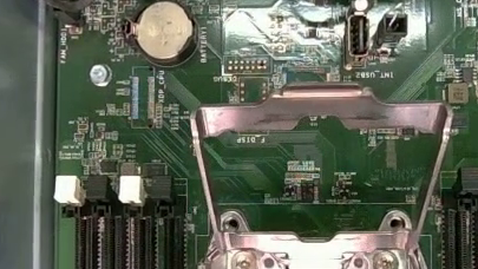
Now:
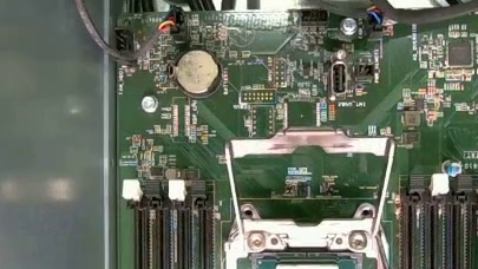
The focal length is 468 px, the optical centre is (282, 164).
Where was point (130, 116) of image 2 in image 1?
[74, 92]
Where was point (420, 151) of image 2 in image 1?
[469, 139]
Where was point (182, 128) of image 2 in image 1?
[144, 107]
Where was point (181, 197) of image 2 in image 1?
[137, 200]
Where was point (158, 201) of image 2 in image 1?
[105, 205]
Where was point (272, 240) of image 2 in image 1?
[265, 261]
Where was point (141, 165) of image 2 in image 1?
[87, 159]
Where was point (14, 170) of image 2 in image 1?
out of view
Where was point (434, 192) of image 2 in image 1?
out of view
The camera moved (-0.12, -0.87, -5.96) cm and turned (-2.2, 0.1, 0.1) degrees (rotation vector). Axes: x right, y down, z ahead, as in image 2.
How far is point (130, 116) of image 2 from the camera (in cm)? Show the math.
In image 1: (74, 92)
Lens distortion: small
Corrected for the turn = (74, 92) rotated by (2.2, -0.1, -0.1) degrees = (71, 74)
Disparity in x = 71 - 130 = -59 px
Pixels from centre = 71 - 282 = -211 px
Depth = (focal length * move right - pixels from centre * move ahead) / disparity = (468 * (-0.12) - (-211) * (-5.96)) / (-59) = (-56.16 - 1257.56) / (-59) = -1313.72 / (-59) = 22.3 cm
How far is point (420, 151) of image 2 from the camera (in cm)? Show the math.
In image 1: (469, 139)
Lens distortion: small
Corrected for the turn = (469, 139) rotated by (2.2, -0.1, -0.1) degrees = (469, 121)
Disparity in x = 469 - 420 = 49 px
Pixels from centre = 469 - 282 = 187 px
Depth = (focal length * move right - pixels from centre * move ahead) / disparity = (468 * (-0.12) - 187 * (-5.96)) / 49 = (-56.16 - (-1114.52)) / 49 = 1058.36 / 49 = 21.6 cm
